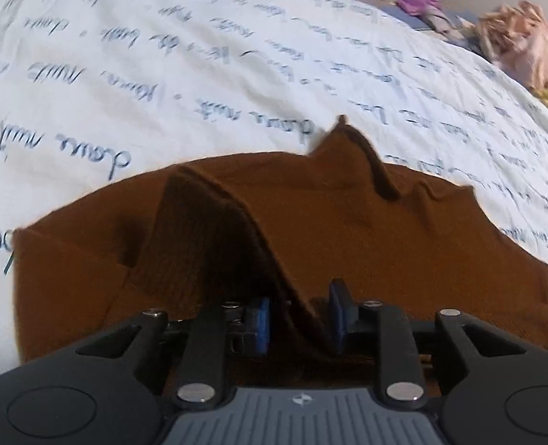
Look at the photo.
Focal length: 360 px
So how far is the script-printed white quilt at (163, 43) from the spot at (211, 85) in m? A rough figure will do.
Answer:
~0.06 m
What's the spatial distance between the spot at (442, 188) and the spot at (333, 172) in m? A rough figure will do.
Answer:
~0.12 m
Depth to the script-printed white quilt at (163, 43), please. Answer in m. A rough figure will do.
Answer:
~0.26 m
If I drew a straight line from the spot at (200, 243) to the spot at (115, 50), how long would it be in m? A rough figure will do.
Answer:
~0.20 m
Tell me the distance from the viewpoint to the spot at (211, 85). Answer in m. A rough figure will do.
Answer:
~0.26 m
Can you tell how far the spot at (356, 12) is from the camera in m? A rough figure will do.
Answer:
~0.42 m
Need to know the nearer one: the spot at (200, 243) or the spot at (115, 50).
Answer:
the spot at (200, 243)
